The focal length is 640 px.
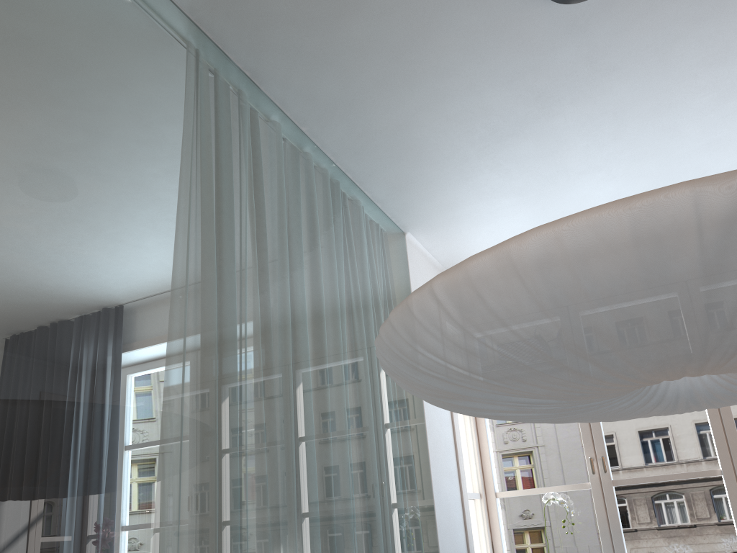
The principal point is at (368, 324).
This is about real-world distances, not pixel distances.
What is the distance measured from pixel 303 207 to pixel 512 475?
6122cm

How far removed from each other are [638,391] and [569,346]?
0.53 m

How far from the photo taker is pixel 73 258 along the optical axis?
140 centimetres

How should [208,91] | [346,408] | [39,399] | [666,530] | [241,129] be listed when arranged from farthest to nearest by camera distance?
[666,530], [346,408], [241,129], [208,91], [39,399]

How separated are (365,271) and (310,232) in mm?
498

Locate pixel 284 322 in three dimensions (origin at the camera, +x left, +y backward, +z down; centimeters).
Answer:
(29, -217, -1)

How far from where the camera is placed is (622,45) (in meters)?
2.30

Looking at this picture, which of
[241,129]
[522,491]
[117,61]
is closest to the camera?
[117,61]

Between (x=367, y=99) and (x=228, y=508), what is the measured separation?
161 centimetres

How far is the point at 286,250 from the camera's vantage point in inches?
90.0

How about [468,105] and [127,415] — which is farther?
[468,105]

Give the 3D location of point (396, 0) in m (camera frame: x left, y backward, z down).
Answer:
(-0.09, -2.02, -1.03)

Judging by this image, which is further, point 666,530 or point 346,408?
point 666,530

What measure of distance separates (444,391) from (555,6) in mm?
1409

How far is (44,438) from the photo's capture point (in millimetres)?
1239

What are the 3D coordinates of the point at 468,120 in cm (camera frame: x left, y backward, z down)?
(-42, -264, -85)

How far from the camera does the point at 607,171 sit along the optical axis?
3.12m

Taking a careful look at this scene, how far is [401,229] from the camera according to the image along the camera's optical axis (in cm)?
354

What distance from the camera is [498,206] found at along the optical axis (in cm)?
337

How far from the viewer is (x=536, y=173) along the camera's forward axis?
121 inches

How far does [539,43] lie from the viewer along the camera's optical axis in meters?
2.25

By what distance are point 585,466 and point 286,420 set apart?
195 ft

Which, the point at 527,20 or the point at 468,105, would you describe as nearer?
the point at 527,20
